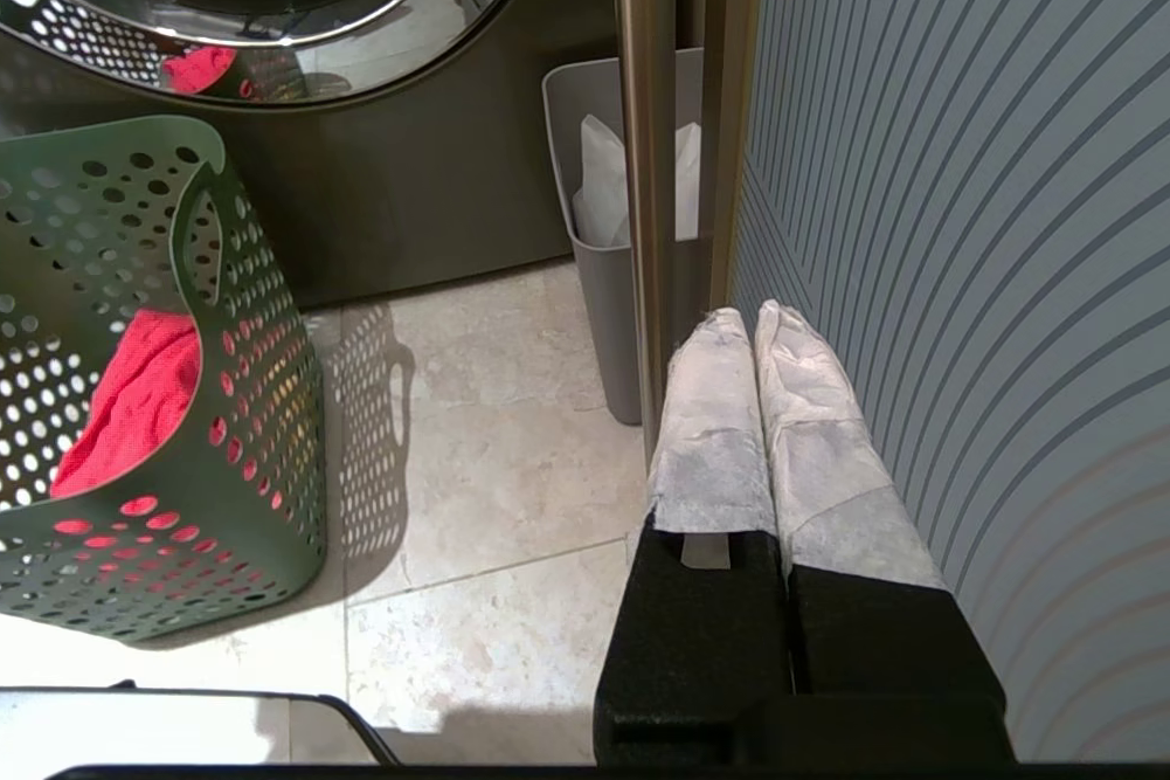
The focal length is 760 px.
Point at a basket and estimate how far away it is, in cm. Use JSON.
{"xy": [232, 499], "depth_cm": 58.6}
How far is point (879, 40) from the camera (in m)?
0.27
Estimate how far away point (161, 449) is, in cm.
50.0
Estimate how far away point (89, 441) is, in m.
0.66
